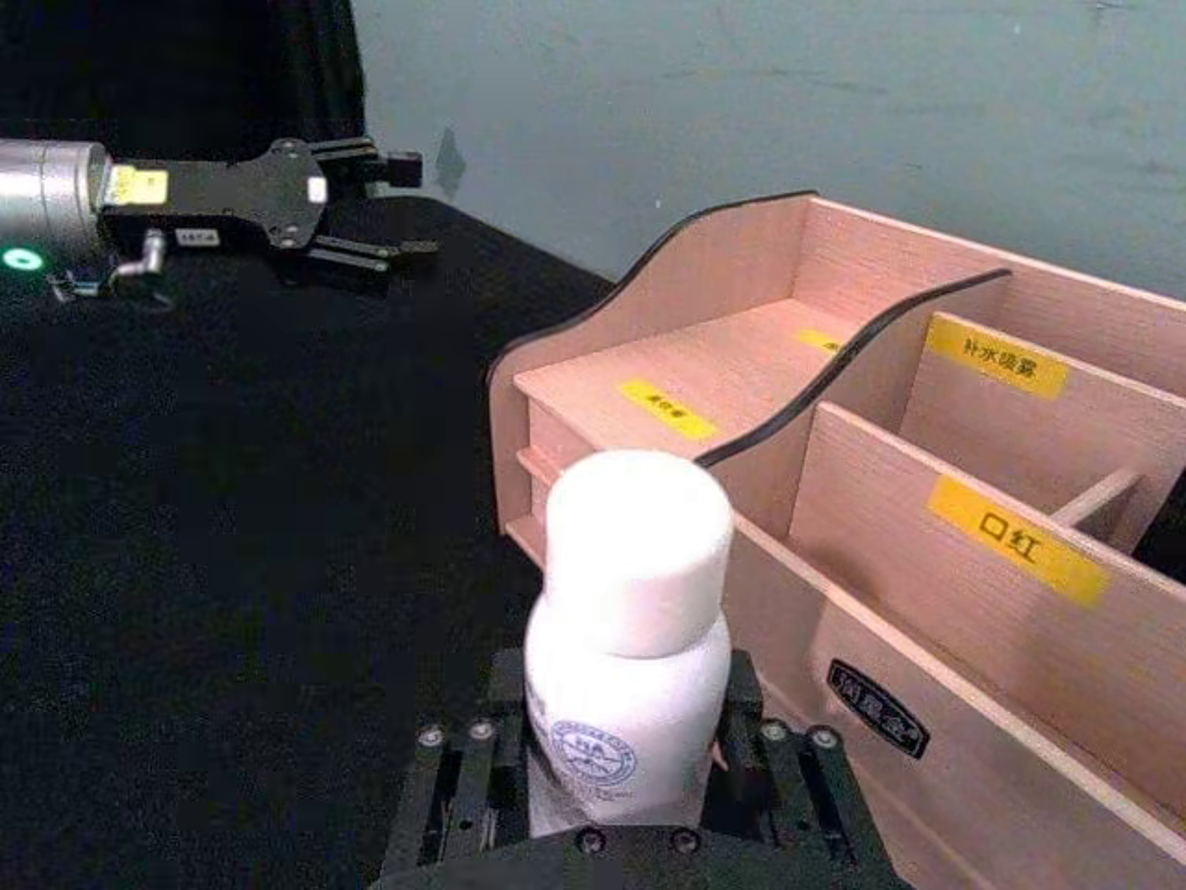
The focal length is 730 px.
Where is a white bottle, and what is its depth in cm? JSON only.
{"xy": [627, 635], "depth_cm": 12.3}
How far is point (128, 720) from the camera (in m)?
0.263
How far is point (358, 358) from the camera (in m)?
0.512
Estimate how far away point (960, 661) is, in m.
0.233
